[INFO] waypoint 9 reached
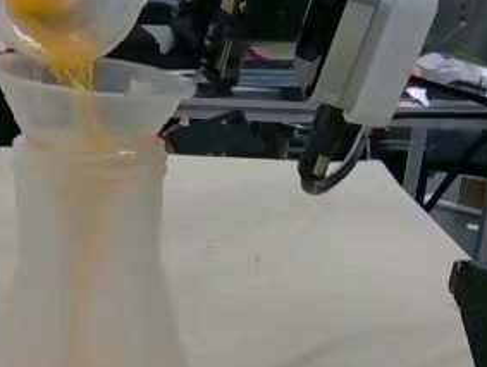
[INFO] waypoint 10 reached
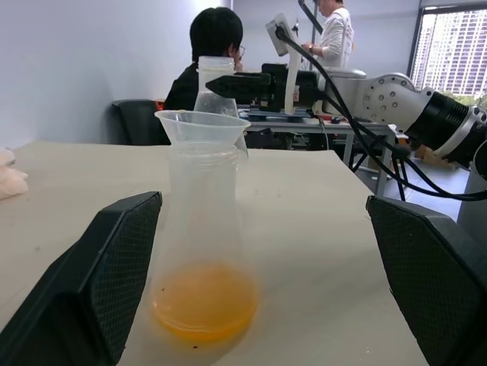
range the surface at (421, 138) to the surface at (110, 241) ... 34.6 cm
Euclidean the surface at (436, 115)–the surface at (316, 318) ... 23.6 cm
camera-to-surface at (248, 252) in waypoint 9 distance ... 46.9 cm
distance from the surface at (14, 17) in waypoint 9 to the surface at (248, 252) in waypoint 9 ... 32.5 cm
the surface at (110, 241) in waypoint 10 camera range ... 6.5 cm
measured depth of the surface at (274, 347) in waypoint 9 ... 34.0 cm
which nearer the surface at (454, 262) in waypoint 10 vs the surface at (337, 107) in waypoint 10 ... the surface at (454, 262) in waypoint 10
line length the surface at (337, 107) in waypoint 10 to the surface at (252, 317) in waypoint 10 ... 23.5 cm
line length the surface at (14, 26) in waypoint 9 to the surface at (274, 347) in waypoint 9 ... 22.6 cm
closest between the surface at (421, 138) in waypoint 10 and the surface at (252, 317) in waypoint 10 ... the surface at (252, 317) in waypoint 10
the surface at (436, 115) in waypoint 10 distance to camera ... 30.7 cm
